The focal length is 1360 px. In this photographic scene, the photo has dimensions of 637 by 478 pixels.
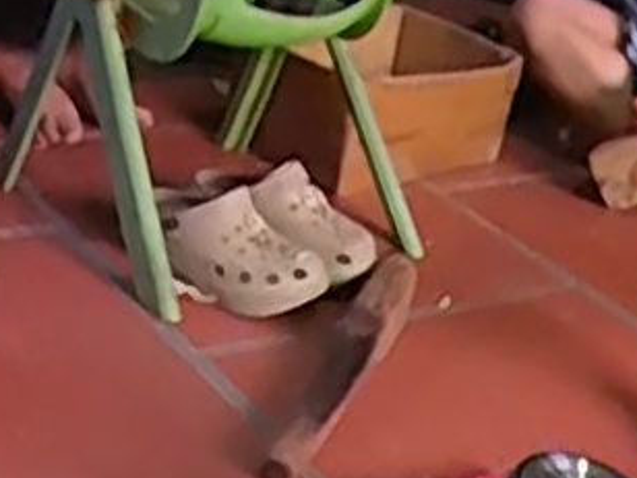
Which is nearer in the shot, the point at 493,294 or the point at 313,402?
the point at 313,402

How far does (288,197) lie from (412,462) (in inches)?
13.32

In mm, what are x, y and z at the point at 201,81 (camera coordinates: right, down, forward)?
(-158, -213, 1835)

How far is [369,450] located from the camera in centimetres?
112.9

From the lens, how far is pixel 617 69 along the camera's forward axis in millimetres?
1772

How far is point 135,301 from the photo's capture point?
1.314 meters

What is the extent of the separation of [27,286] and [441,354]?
39.3 centimetres

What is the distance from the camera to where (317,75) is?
1.519 meters

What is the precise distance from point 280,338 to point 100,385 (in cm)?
20.9

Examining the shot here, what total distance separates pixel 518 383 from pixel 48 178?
0.628 meters

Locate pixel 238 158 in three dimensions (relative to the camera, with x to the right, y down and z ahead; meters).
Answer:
(-0.097, -0.098, 1.653)

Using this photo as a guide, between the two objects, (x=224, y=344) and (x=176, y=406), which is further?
(x=224, y=344)

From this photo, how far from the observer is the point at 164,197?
4.499 feet

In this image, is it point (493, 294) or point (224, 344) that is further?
point (493, 294)

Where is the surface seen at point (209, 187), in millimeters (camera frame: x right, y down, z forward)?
(-112, -53, 1399)

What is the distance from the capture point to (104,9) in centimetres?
128.5

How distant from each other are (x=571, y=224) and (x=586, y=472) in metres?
0.907

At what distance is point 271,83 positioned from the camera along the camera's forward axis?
1.558 metres

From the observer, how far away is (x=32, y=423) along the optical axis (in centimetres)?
108.4

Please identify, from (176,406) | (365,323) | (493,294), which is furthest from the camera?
(493,294)

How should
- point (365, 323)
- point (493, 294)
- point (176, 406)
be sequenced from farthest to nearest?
point (493, 294), point (365, 323), point (176, 406)

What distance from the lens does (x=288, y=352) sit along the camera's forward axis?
126.6 centimetres

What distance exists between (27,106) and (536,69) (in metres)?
0.698
